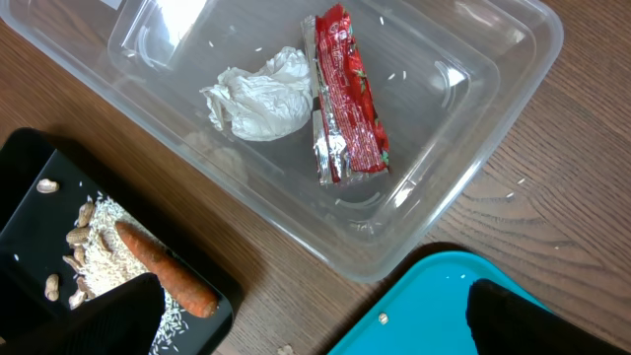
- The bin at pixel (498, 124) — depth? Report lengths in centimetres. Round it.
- Maybe 27 centimeters.
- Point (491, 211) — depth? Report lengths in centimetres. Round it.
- Maybe 28 centimeters.
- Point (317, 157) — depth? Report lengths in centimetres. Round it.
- Maybe 25 centimeters.
